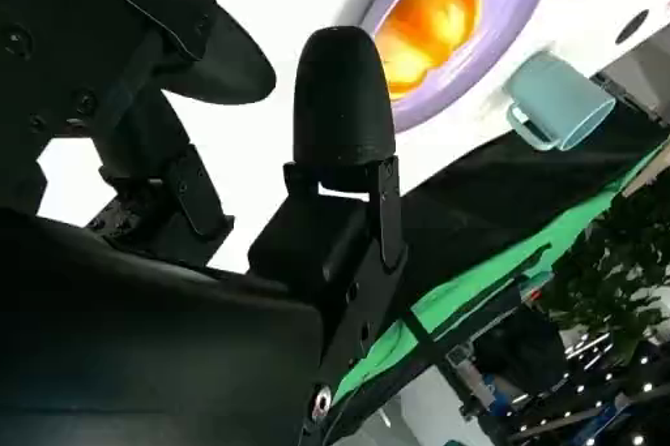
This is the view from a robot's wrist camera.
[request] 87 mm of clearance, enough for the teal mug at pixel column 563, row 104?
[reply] No.
